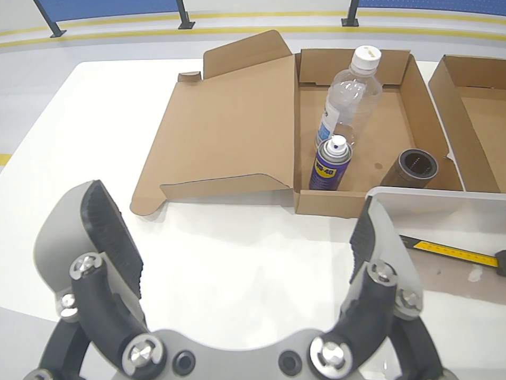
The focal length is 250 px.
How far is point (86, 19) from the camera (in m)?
2.474
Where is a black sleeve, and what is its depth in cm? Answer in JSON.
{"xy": [414, 168], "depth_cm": 34.9}
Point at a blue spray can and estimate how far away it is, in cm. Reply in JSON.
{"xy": [331, 166], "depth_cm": 32.8}
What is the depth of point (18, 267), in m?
0.392
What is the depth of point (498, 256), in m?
0.308
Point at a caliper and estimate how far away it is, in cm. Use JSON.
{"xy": [475, 255], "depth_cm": 31.9}
